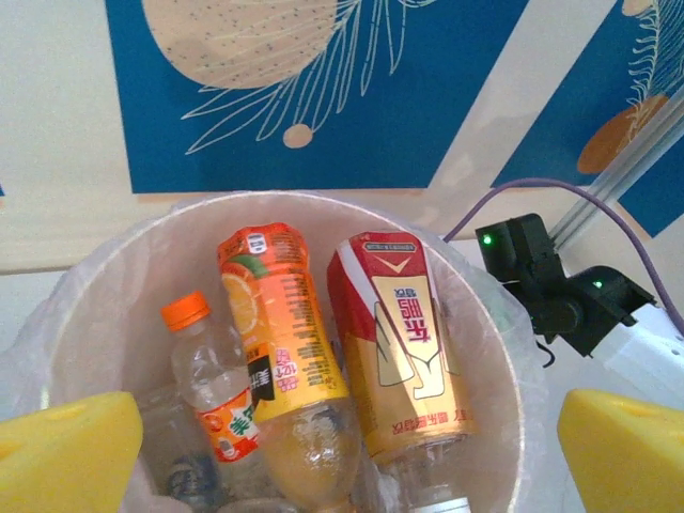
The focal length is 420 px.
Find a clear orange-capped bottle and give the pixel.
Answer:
(210, 375)

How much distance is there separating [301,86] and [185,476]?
15.03 inches

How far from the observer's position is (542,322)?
0.40 m

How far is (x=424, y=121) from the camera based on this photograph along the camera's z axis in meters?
0.55

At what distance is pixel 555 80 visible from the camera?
22.02 inches

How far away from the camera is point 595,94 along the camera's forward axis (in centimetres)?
60.4

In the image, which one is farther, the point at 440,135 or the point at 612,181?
the point at 612,181

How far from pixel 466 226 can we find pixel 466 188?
108 mm

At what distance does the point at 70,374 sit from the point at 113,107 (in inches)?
12.04

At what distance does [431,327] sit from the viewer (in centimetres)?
25.8

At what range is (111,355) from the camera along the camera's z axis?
230mm

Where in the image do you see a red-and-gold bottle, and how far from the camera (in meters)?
(402, 342), 0.246 meters

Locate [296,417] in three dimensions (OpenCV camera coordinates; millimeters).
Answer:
(-27, 94, 245)

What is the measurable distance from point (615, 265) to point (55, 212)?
36.33 inches

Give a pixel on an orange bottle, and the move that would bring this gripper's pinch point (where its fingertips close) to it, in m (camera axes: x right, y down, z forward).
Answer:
[279,353], offset (-0.040, 0.024, 0.163)

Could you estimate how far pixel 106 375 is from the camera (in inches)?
8.86

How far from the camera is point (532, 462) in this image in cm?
23.0

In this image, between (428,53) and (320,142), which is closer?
(428,53)

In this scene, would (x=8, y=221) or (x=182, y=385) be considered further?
(x=8, y=221)

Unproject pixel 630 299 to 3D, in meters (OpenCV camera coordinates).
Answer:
(0.261, 0.040, 0.378)

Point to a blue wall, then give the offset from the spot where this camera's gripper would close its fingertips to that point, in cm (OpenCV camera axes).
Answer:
(352, 96), offset (0.9, -21.9, 39.2)
